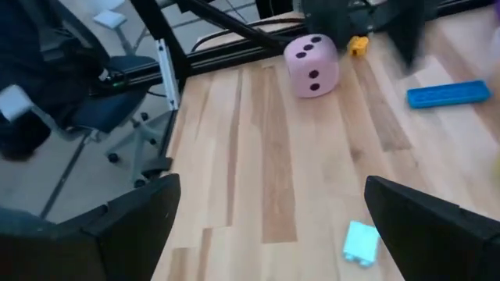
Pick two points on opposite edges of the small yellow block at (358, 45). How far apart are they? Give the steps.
True span ~ 4.2 cm
Opposite edges: (358, 36), (358, 57)
Span in the image = 57 - 36 = 21 px
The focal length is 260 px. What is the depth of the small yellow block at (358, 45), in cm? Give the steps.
Distance = focal length * true span / span in the image = 260 * 4.2 / 21 = 52.0 cm
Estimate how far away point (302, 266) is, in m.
0.299
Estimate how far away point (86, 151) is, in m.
1.888
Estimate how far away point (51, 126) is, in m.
1.199
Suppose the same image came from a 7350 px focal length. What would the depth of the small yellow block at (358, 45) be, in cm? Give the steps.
Distance = focal length * true span / span in the image = 7350 * 4.2 / 21 = 1470.0 cm
